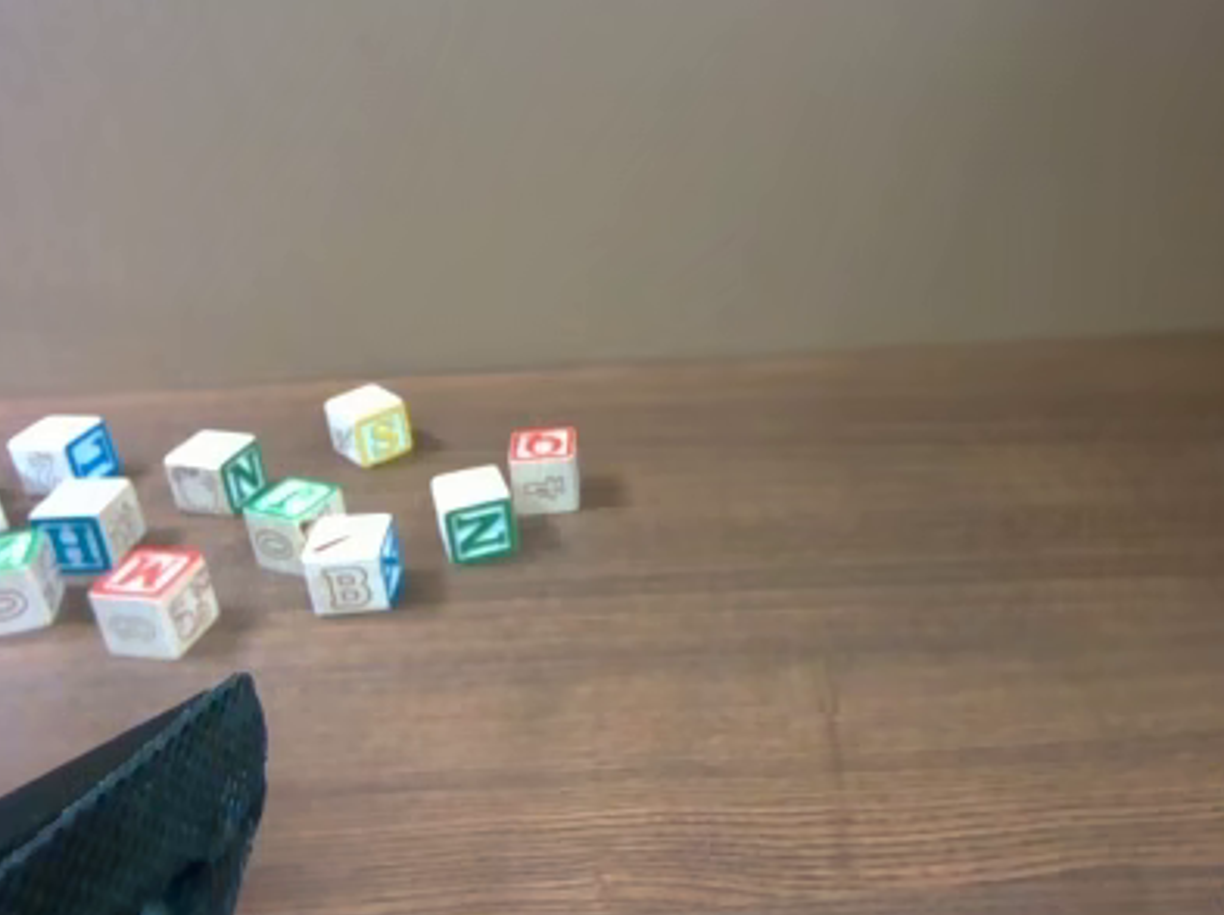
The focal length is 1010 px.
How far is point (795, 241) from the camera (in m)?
0.612
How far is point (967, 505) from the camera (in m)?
0.479
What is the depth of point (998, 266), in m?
0.631
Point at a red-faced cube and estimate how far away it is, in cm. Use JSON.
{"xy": [154, 605], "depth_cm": 38.1}
